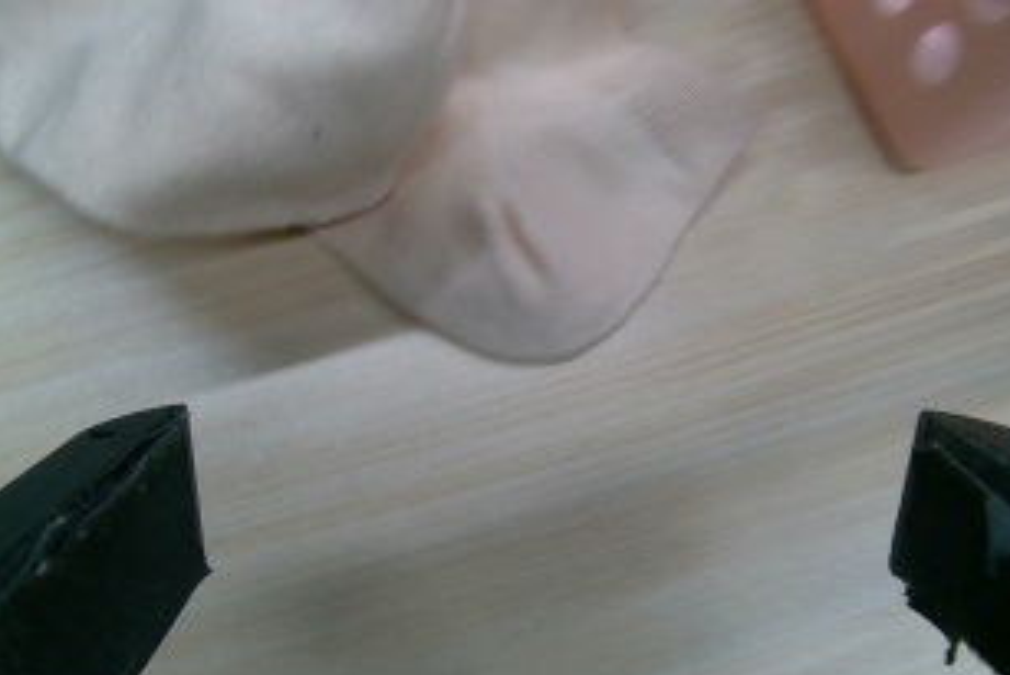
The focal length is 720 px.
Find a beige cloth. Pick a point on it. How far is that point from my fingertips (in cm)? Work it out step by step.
Where the fingertips would meet: at (541, 442), depth: about 11.4 cm
Beige cloth: at (498, 146), depth: about 14.4 cm
Ahead = object depth - fingertip depth = 14.4 - 11.4 = 3.0 cm
Right of the fingertips: about -0.6 cm
Down from the fingertips: about -5.8 cm
Total distance = sqrt(ahead^2 + right^2 + down^2) = sqrt(3.0^2 + (-0.6)^2 + (-5.8)^2) = 6.6 cm
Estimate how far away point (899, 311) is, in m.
0.139
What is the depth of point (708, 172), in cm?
14.4
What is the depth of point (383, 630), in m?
0.123
